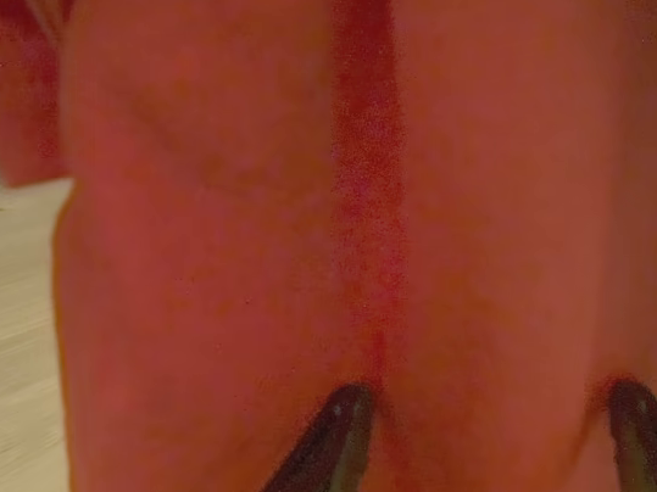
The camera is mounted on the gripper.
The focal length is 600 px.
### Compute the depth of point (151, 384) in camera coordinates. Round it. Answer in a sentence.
From where the picture was taken, point (151, 384) is about 11 cm away.

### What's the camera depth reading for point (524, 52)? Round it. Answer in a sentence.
The distance from the camera to point (524, 52) is 9 cm.

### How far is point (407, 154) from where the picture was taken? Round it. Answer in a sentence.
Judging by eye, point (407, 154) is 10 cm from the camera.

